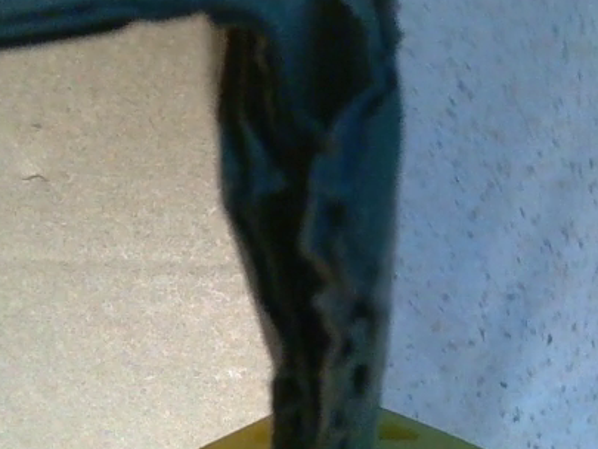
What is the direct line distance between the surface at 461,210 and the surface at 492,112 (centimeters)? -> 4.5 centimetres
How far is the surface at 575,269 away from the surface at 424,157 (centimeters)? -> 8.5 centimetres
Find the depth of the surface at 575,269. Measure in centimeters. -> 24.8 centimetres
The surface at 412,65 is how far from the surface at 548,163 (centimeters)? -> 7.4 centimetres
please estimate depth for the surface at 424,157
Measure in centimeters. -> 23.9 centimetres
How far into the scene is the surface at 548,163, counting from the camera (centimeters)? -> 24.8 centimetres
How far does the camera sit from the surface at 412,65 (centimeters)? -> 23.9 centimetres
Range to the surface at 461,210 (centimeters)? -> 24.0 centimetres
